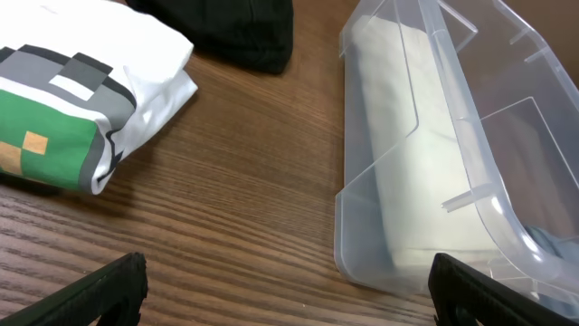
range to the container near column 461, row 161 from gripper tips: 4 inches.
